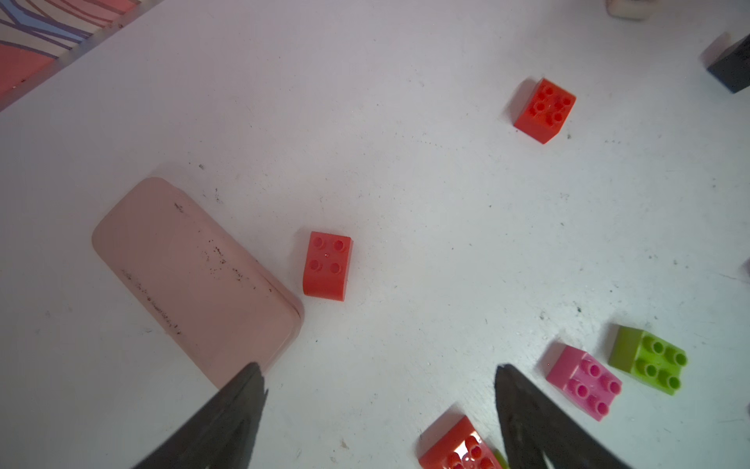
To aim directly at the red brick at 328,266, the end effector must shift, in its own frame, down.
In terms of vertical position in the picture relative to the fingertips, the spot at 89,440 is further down.
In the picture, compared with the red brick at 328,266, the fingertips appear lower.
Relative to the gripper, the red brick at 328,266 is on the left.
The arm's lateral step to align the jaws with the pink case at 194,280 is 0.127 meters left.
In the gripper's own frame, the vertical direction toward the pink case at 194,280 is down.
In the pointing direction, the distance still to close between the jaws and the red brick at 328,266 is 0.104 meters.
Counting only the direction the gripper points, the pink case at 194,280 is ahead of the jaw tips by 0.088 meters.
